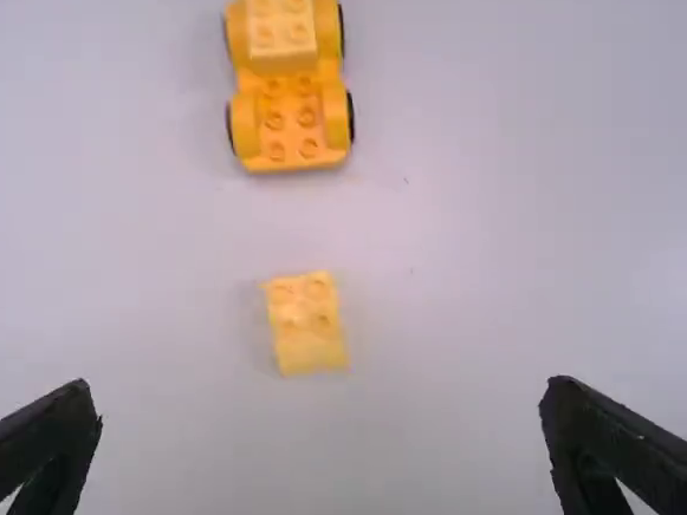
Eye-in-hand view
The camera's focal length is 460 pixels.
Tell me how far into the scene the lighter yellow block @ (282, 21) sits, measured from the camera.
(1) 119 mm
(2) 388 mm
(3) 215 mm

(3)

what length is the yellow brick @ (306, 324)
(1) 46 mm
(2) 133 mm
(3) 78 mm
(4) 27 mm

(1)

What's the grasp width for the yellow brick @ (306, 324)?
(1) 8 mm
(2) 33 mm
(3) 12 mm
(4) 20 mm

(2)

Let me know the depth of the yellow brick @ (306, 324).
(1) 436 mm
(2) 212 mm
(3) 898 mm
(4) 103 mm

(2)

